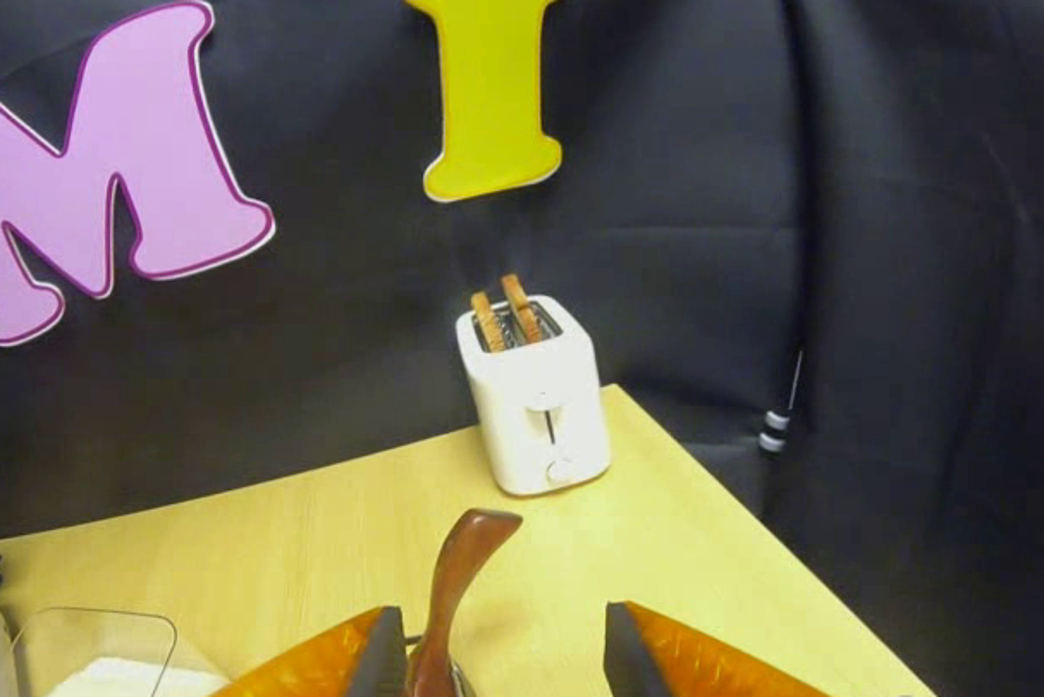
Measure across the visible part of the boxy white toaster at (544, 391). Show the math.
Real span ≈ 11.3 cm
Opposite edges: (478, 409), (598, 377)
Span in the image = √((598 − 478)² + (409 − 377)²) = 124 px
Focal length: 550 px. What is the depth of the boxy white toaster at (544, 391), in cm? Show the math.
Depth = focal length × real span / span in the image = 550 × 11.3 / 124 = 50.1 cm
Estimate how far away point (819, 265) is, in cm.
52.4
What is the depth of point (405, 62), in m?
0.435
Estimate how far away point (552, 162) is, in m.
0.548
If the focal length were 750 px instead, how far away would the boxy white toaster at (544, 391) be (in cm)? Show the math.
Depth = focal length × real span / span in the image = 750 × 11.3 / 124 = 68.3 cm
